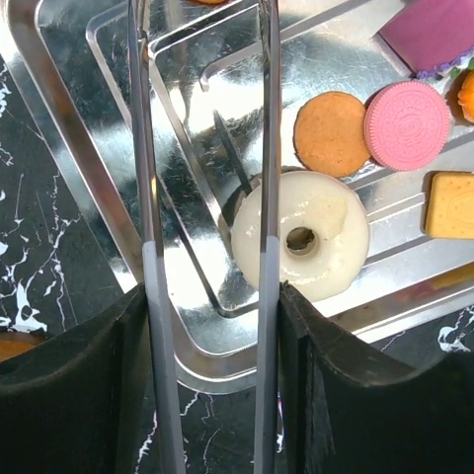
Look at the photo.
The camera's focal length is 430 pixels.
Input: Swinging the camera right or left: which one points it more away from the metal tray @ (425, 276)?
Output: Left.
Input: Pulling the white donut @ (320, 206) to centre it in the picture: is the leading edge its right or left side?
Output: Left.
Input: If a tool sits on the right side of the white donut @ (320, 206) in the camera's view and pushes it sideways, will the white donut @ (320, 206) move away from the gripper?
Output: No.
